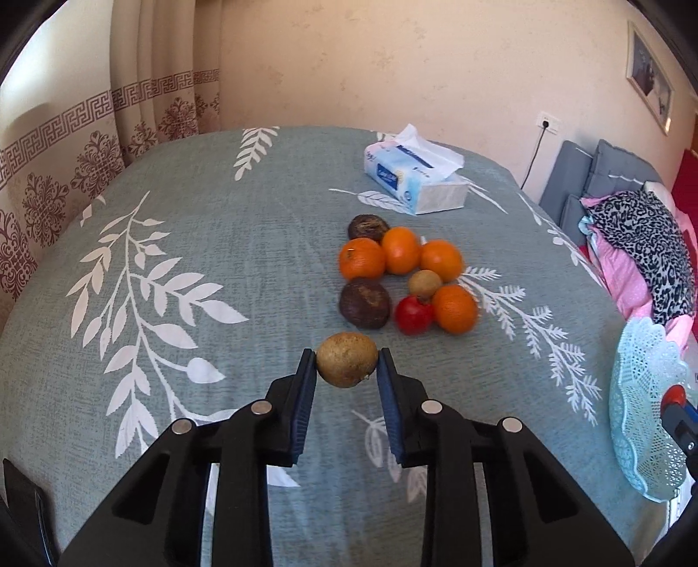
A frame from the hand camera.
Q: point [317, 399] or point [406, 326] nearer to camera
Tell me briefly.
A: In the comparison between point [317, 399] and point [406, 326], the closer to the camera is point [317, 399].
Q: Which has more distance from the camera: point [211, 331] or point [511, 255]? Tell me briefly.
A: Seen from the camera, of point [511, 255] and point [211, 331] the further one is point [511, 255].
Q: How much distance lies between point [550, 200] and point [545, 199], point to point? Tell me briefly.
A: Going straight from point [550, 200] to point [545, 199] covers 3.7cm.
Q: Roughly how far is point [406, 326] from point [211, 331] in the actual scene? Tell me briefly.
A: The estimated distance from point [211, 331] to point [406, 326] is 14.4cm.
